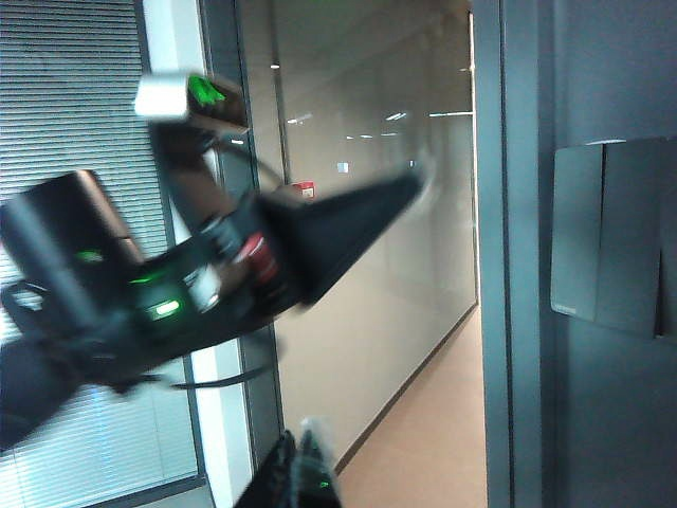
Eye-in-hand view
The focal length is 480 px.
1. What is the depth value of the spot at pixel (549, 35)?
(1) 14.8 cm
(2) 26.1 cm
2
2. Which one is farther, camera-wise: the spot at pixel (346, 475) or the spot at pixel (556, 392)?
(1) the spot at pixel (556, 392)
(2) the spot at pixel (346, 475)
2
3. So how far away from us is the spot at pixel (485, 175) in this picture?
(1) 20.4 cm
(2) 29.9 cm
2
